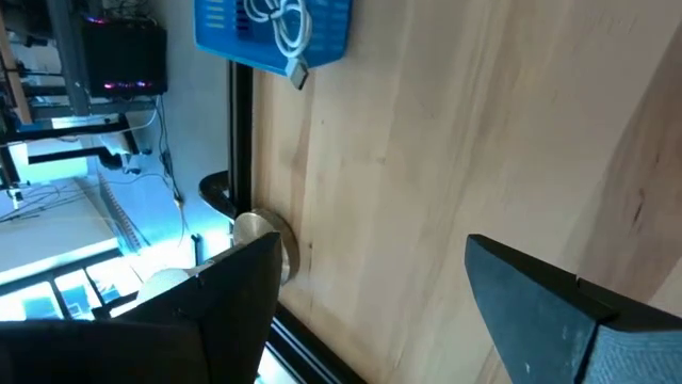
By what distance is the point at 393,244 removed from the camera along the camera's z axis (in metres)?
0.29

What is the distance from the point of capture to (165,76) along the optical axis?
2598 millimetres

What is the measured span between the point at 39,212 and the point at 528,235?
542.3cm

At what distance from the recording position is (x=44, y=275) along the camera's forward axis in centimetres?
406.9

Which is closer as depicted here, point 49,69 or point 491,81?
point 491,81

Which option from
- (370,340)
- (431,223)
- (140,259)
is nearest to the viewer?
(431,223)

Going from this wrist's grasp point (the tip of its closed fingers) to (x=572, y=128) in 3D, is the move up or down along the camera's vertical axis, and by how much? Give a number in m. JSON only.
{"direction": "up", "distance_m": 0.055}

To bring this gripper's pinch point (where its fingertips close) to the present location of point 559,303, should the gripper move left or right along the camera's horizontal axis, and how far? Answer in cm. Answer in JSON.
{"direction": "right", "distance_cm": 3.2}

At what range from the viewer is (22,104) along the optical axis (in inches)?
95.40

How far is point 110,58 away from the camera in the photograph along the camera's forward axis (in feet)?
7.63

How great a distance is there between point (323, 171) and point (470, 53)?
16.7 centimetres

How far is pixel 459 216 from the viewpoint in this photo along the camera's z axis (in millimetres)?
244

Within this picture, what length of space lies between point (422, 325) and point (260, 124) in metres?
0.26

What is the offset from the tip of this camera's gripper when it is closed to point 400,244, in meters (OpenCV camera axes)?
(0.037, 0.022, 0.179)

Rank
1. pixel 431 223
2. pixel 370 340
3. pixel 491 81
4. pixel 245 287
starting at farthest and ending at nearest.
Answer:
pixel 370 340
pixel 431 223
pixel 491 81
pixel 245 287

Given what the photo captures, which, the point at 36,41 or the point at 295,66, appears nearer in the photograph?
the point at 295,66

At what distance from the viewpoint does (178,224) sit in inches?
124.25

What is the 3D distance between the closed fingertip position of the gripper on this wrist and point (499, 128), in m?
0.15

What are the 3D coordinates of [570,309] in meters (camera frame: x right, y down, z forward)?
(0.042, 0.021, 0.063)

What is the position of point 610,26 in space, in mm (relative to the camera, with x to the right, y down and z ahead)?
(129, -82, 165)

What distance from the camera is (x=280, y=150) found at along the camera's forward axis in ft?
1.22

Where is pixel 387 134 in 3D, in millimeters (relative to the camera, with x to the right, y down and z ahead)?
(34, -47, 270)

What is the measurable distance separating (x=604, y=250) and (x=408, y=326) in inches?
6.60

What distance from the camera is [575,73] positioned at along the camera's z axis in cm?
17.8

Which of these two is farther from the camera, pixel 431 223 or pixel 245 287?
pixel 431 223

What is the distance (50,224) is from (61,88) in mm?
2060

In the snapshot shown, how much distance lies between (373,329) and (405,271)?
0.08 m
